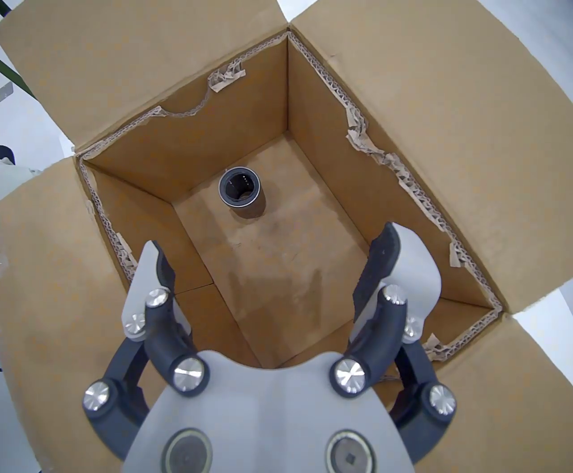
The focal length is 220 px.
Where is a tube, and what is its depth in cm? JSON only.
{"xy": [239, 187], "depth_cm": 28.6}
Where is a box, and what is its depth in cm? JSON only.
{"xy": [403, 112], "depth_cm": 15.7}
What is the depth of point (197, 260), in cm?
29.6
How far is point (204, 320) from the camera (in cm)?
22.2
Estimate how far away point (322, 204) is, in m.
0.312
